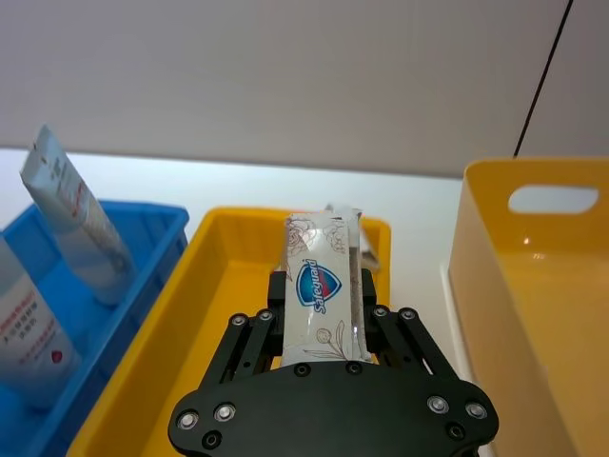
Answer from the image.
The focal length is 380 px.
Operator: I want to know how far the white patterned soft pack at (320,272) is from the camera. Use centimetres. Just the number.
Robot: 13.3
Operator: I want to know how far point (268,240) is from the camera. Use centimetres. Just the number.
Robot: 38.3
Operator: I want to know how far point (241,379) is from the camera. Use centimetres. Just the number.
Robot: 11.5
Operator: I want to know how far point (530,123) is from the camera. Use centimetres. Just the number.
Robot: 46.1
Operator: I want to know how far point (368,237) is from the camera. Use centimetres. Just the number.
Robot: 34.7
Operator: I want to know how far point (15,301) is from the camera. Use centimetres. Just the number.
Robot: 24.8
